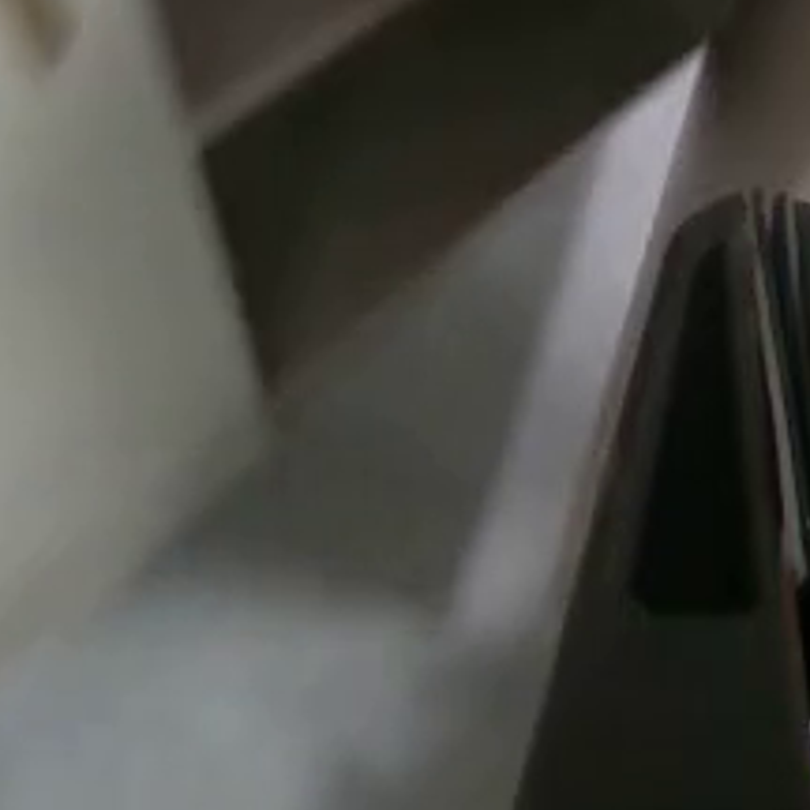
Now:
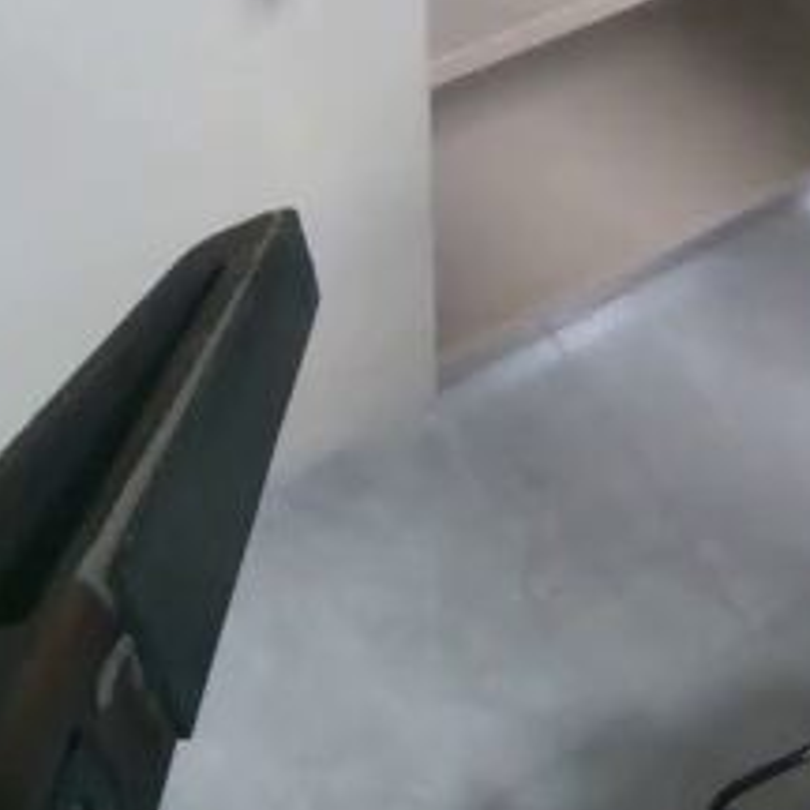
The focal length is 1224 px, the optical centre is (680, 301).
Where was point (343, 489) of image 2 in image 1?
[184, 557]
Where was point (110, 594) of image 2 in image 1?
on the gripper
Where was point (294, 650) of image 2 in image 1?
[169, 749]
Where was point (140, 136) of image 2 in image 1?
out of view
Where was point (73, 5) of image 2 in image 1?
out of view
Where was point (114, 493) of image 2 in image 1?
on the gripper
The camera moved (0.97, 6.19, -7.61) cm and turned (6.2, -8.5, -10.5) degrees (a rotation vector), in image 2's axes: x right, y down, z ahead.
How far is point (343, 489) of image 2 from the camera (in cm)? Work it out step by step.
In image 1: (184, 557)
Lens distortion: small
Corrected for the turn = (184, 557) rotated by (-6.2, 8.5, 10.5) degrees = (326, 605)
Shift in y = 605 - 489 = 116 px
Pixels from centre = 605 - 301 = 304 px
Depth = (focal length · move down - pixels from centre · move ahead) / shift = (1224 · 6.19 - 304 · (-7.61)) / 116 = (7576.56 - (-2313.44)) / 116 = 9890 / 116 = 85.3 cm
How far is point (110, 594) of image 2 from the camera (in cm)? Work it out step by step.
In image 1: it moves with the camera, so can't triangulate
Depth by eye ≈ 8.6 cm
